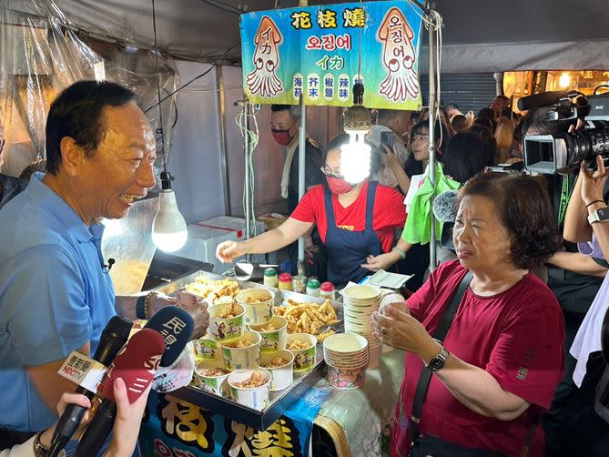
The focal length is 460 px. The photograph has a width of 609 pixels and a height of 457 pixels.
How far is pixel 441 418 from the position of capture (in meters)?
1.86

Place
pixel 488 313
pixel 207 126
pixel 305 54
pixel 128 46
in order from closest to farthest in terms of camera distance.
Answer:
pixel 488 313 → pixel 305 54 → pixel 128 46 → pixel 207 126

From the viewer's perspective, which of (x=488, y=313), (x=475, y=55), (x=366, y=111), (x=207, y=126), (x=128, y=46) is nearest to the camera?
(x=488, y=313)

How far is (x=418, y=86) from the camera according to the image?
2836 millimetres

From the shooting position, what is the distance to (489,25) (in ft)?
17.2

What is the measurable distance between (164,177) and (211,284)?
35.0 inches

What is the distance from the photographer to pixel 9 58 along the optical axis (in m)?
3.24

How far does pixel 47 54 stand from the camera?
3451mm

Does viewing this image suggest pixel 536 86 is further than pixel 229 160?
Yes

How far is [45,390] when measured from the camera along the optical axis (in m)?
1.37

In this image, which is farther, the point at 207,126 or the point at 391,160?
the point at 207,126

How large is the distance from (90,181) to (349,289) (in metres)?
1.36

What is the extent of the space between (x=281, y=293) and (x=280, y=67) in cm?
162

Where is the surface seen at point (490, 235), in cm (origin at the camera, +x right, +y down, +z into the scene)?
(74, 3, 182)

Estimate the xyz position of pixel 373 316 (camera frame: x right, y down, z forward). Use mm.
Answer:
(285, 361, 1876)

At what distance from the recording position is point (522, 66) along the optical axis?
5.11 metres

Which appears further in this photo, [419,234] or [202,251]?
[202,251]

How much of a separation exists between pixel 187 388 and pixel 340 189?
6.18 ft

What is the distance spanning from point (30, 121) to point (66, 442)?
3.01 meters

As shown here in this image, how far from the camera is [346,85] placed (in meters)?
3.17

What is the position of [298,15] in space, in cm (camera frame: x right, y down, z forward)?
(-4, -147, 321)

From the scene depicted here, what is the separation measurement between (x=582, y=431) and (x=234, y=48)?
497 centimetres

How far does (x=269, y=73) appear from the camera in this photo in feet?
11.1
